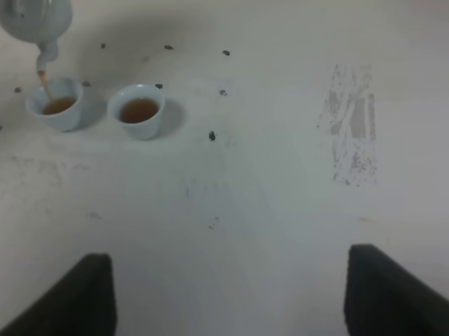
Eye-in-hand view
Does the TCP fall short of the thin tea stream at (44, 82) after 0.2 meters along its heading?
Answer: yes
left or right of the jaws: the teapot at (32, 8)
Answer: left
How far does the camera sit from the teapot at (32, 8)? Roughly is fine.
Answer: 0.43 meters
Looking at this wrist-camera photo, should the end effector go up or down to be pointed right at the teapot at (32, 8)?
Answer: up
